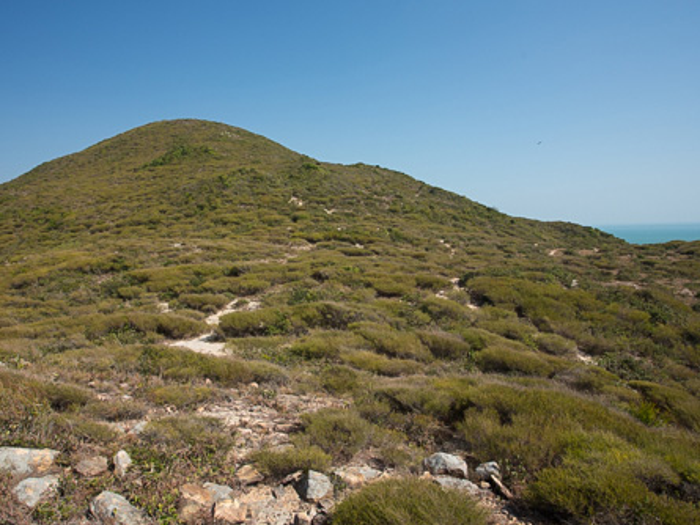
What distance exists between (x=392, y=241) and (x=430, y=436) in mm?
19657

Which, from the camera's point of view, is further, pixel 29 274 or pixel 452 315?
pixel 29 274

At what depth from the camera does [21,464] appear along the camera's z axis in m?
3.65

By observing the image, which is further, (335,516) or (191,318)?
(191,318)

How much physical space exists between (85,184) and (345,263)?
3593 centimetres

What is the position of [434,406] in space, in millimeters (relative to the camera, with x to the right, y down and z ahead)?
(1318, 2297, 6109)

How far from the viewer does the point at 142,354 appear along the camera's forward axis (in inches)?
303

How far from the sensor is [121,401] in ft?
17.8

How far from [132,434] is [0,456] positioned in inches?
51.9

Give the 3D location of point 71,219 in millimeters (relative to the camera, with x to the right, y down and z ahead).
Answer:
(-22691, -3533, 26923)

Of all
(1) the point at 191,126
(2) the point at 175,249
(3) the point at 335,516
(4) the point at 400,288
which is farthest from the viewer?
(1) the point at 191,126

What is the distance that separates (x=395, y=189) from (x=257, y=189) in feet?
50.3

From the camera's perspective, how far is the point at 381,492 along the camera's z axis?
12.5ft

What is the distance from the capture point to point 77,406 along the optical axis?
16.5 feet

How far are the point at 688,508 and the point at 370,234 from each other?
69.8 feet

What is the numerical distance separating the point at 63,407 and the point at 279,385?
3482 millimetres

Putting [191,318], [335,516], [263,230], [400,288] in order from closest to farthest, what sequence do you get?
[335,516] < [191,318] < [400,288] < [263,230]

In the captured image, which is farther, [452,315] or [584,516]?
[452,315]

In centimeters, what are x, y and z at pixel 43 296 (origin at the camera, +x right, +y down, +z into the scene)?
(-1224, 133, 1324)

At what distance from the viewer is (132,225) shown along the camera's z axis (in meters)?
25.6

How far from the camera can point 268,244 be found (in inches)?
842

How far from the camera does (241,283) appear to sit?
14089 millimetres

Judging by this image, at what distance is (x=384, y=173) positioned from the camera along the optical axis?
4691 centimetres
